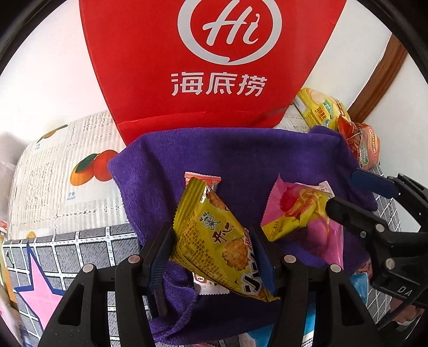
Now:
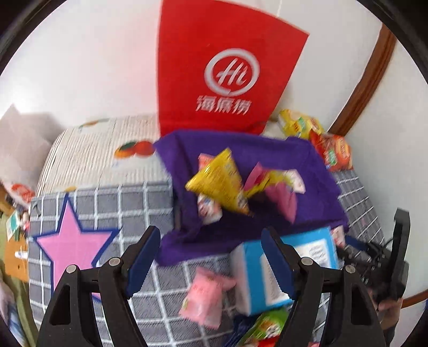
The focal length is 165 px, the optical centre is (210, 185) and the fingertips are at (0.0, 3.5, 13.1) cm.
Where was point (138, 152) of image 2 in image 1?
[98, 172]
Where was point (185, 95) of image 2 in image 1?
[149, 72]
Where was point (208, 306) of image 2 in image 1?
out of view
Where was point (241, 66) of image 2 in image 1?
[248, 13]
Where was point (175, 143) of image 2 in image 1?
[141, 159]
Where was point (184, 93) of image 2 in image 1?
[147, 67]
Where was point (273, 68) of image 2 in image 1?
[305, 18]
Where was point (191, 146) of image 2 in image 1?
[169, 159]
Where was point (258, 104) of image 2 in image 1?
[278, 80]
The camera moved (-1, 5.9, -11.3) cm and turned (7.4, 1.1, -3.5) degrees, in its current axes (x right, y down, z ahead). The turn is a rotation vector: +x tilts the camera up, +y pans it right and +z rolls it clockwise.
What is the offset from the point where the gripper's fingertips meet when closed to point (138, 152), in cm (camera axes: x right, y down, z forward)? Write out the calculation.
Match in image 1: (98, 172)
Lens distortion: too large to triangulate
Depth by eye: about 28.8 cm
Right of the camera: about -13.6 cm
Down from the camera: about -6.3 cm
Offset = (right, down, depth) - fingertips = (-13.6, -6.3, 28.8) - (0.0, 3.5, 13.1) = (-13.6, -9.8, 15.7) cm
Between the fingers? no
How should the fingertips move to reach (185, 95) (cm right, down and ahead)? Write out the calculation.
Match in image 1: (149, 72)
Lens distortion: too large to triangulate
Depth by eye: about 23.3 cm
Right of the camera: about -4.0 cm
Down from the camera: about -14.4 cm
Offset = (right, down, depth) - fingertips = (-4.0, -14.4, 23.3) - (0.0, 3.5, 13.1) = (-4.0, -17.9, 10.2) cm
Between the fingers? no
